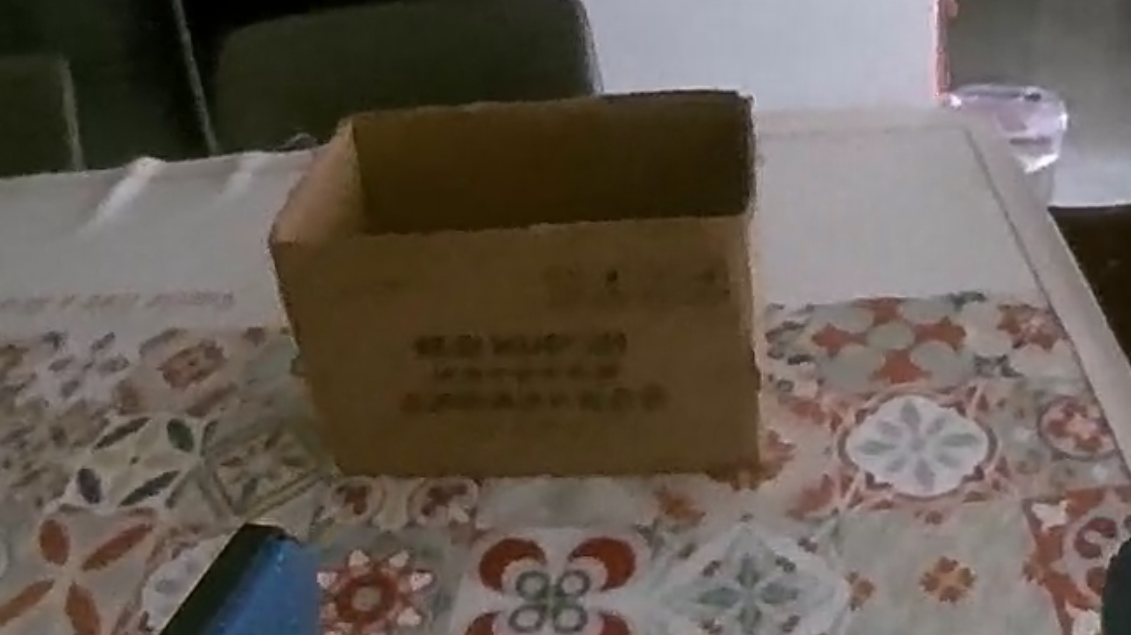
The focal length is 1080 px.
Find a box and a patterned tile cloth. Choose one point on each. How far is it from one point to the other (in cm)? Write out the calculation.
Box: pixel (515, 289), depth ≈ 48.4 cm
Patterned tile cloth: pixel (942, 502), depth ≈ 51.2 cm
Difference across the image ≈ 22.9 cm
Depth difference = 51.2 - 48.4 = 2.8 cm
Distance = √(difference across the image² + depth difference²) = √(22.9² + 2.8²) = 23.1 cm
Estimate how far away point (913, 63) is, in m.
1.727
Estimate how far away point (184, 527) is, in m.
0.520
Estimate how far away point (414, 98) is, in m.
0.961
